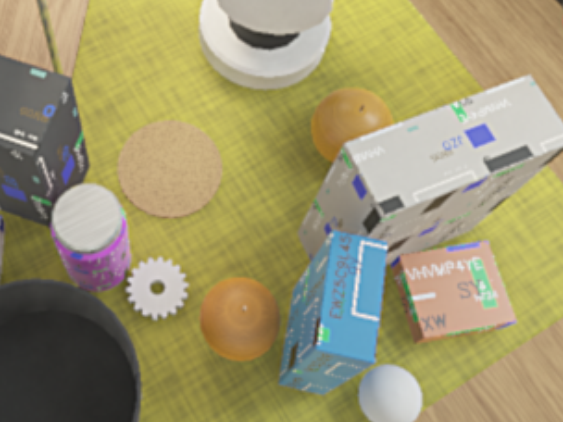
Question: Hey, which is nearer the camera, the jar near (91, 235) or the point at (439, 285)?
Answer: The jar near (91, 235)

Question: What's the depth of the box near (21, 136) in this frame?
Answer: Around 21.5 inches

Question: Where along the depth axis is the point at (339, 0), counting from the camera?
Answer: Around 33.2 inches

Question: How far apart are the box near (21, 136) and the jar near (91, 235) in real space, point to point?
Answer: Around 3.7 inches

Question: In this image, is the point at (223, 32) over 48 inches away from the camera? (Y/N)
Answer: N

